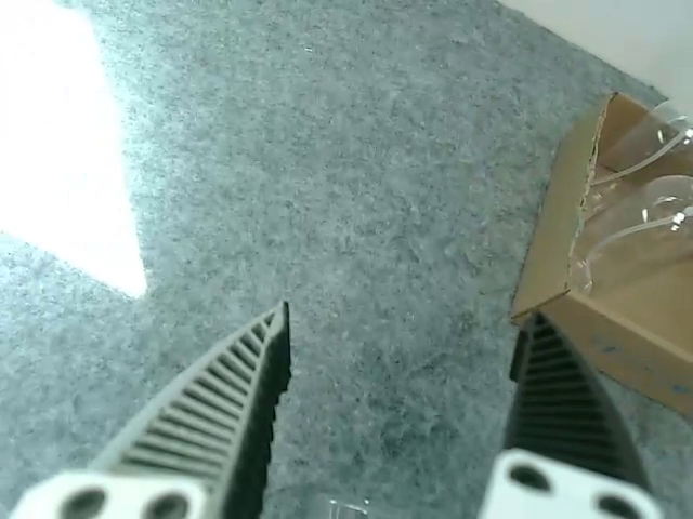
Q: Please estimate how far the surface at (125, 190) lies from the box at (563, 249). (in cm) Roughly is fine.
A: I'd say 22 cm.
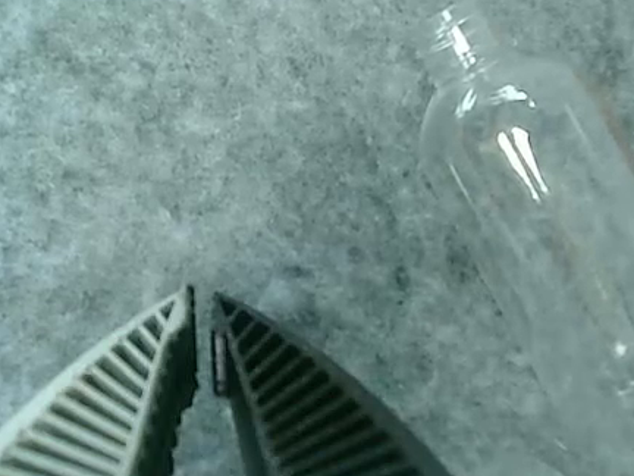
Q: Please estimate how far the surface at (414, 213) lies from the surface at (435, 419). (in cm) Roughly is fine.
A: I'd say 5 cm.
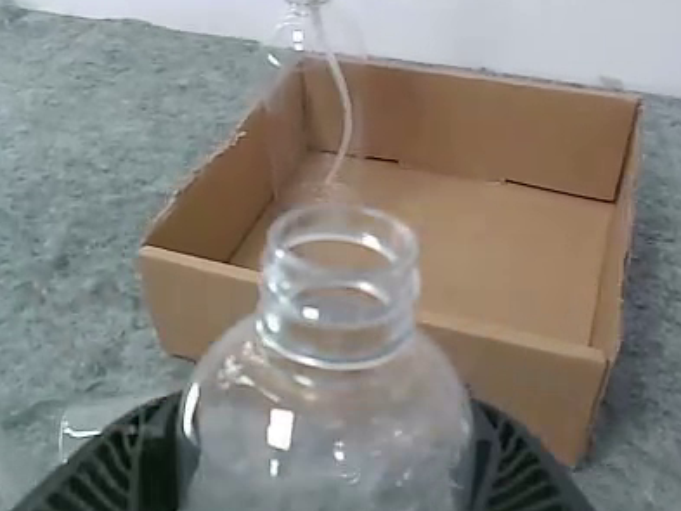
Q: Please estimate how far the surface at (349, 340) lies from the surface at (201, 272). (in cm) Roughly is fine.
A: I'd say 16 cm.
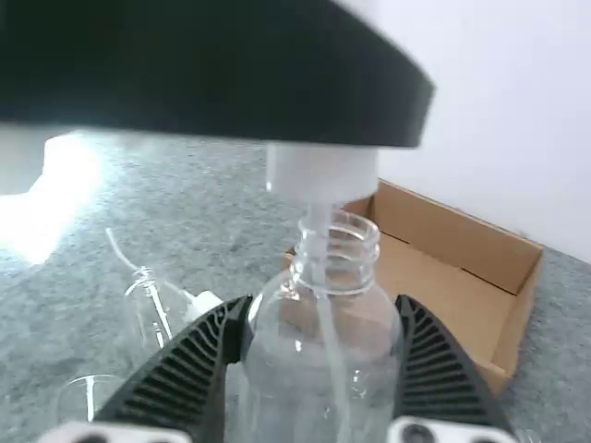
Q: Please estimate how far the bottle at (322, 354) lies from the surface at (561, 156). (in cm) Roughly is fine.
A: I'd say 41 cm.
